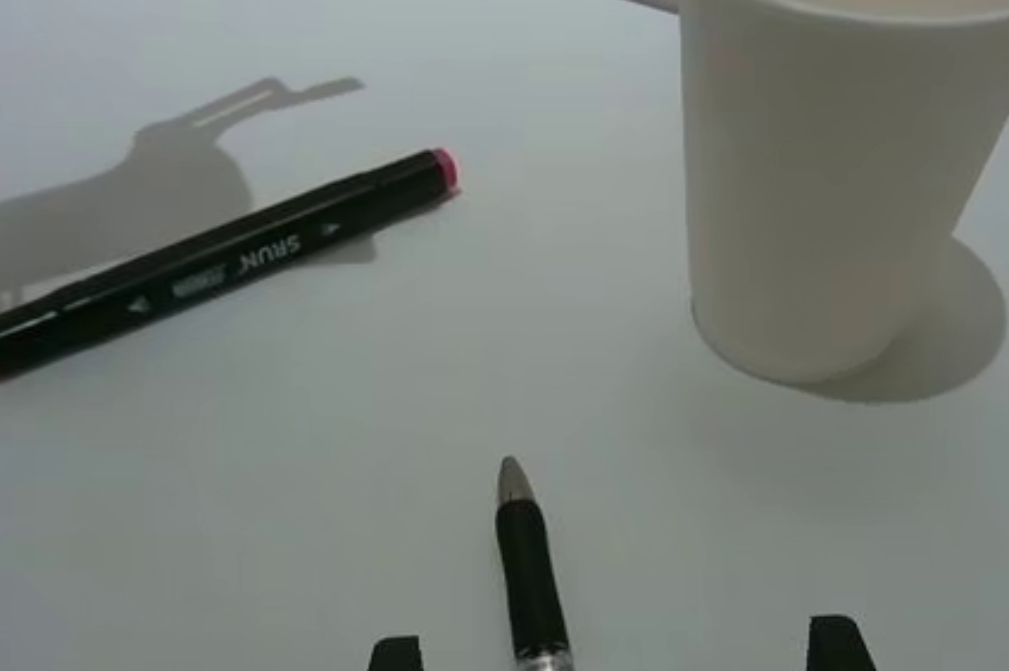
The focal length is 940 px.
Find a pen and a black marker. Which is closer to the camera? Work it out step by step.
Pen: at (539, 634), depth ≈ 20.5 cm
Black marker: at (215, 262), depth ≈ 28.3 cm
Compare the depths: 20.5 < 28.3
Closer to the camera: pen
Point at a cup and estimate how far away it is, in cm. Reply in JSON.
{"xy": [807, 174], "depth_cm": 20.7}
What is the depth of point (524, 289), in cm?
29.9
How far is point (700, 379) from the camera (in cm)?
27.7
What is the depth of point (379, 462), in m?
0.252
